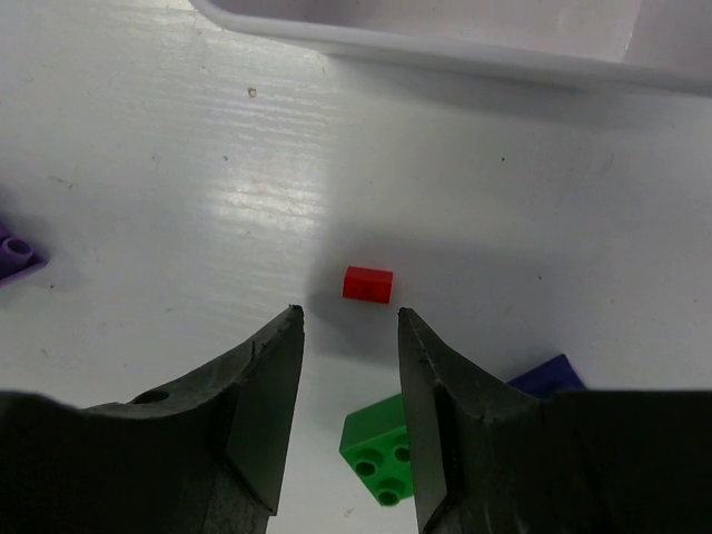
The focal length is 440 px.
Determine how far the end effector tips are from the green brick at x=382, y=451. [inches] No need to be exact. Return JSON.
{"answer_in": 2}
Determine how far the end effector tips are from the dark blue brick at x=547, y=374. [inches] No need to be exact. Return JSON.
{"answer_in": 3}
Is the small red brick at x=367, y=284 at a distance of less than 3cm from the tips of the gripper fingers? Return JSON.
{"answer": true}
